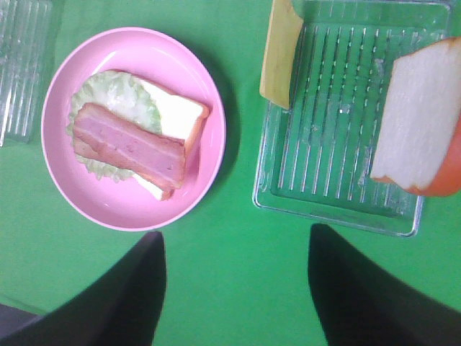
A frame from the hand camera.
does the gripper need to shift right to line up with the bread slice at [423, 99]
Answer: Yes.
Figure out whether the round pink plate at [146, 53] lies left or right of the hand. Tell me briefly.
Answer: Left, as far as I can tell.
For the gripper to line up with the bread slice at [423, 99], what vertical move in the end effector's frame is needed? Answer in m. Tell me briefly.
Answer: Nudge it 0.023 m up.
